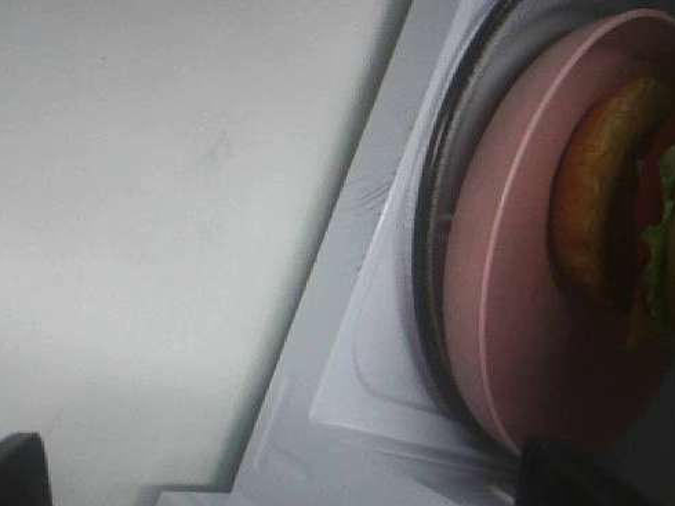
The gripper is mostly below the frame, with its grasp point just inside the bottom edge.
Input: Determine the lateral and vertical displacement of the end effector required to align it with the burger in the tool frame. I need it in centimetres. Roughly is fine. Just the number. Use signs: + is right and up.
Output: +16, +1
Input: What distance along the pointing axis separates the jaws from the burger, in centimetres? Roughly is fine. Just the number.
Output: 21
